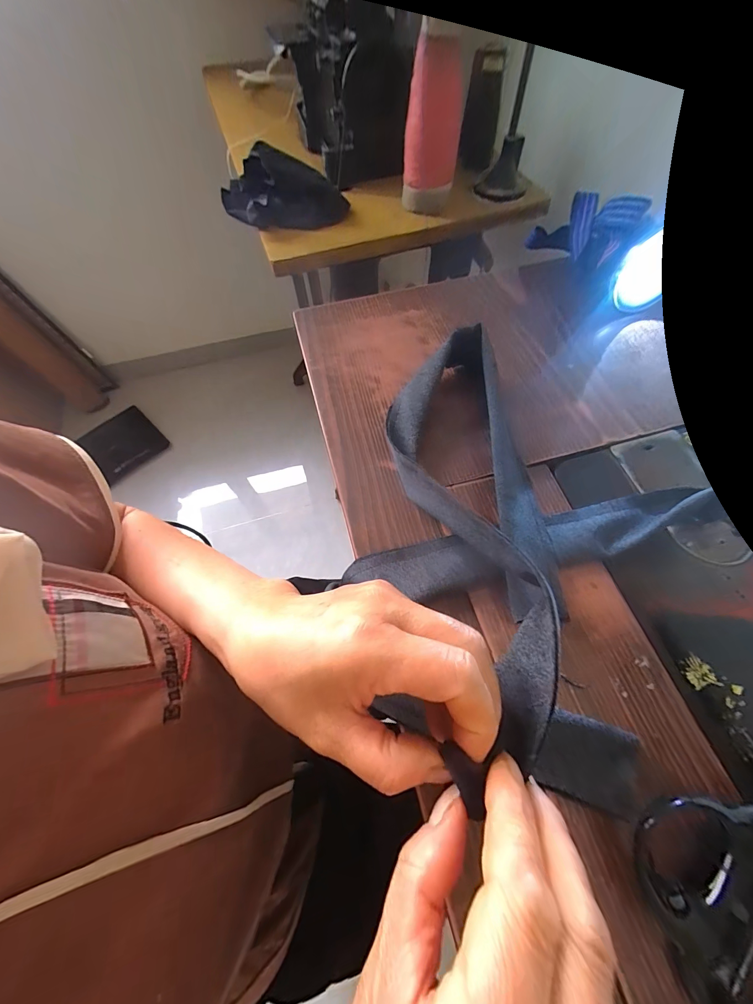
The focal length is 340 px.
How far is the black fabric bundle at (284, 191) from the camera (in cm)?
45.4
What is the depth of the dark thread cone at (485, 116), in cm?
46.6
